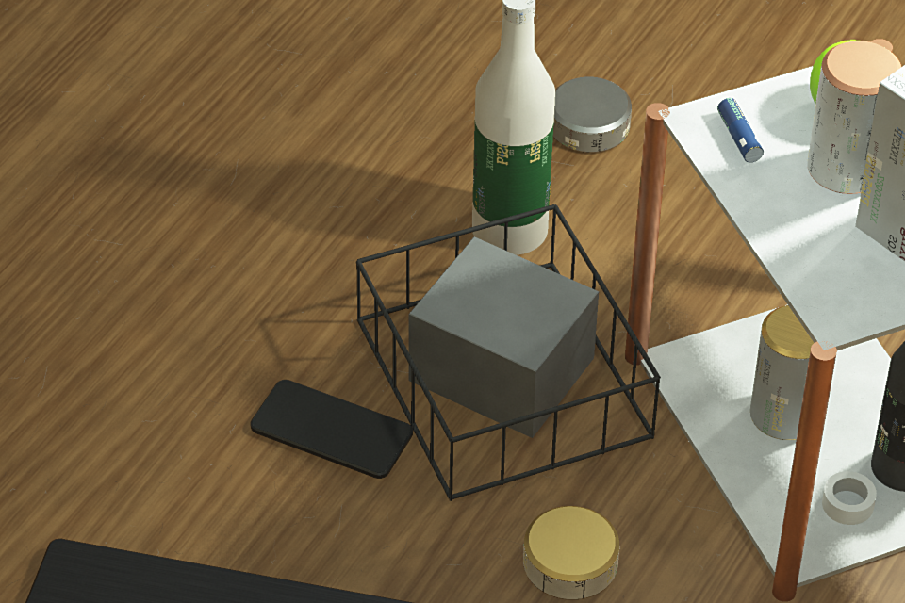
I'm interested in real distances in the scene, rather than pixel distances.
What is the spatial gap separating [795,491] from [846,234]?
22.3 cm

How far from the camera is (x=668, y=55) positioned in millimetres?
2960

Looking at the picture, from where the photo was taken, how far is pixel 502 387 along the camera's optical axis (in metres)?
2.567

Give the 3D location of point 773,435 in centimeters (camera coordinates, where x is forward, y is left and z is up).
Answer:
(258.3, -29.8, -12.5)

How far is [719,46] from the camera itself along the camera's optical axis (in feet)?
9.745

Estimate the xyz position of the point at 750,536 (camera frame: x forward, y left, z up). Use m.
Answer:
(2.514, -0.270, -0.213)

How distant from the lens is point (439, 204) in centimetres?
280.2

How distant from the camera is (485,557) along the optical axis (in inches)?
98.36

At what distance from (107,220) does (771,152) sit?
2.398 ft

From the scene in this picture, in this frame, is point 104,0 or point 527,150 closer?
point 527,150

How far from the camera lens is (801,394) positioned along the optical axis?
253.6cm

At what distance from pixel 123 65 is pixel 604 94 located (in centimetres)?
51.1

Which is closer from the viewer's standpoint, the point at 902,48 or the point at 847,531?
the point at 847,531

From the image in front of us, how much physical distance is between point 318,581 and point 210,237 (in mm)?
443

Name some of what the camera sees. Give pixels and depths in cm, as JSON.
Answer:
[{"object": "can", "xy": [591, 114], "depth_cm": 284.5}]

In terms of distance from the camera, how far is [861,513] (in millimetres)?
2512

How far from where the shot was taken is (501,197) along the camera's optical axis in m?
2.698

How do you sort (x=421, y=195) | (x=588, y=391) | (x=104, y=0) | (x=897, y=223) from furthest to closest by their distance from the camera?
(x=104, y=0)
(x=421, y=195)
(x=588, y=391)
(x=897, y=223)
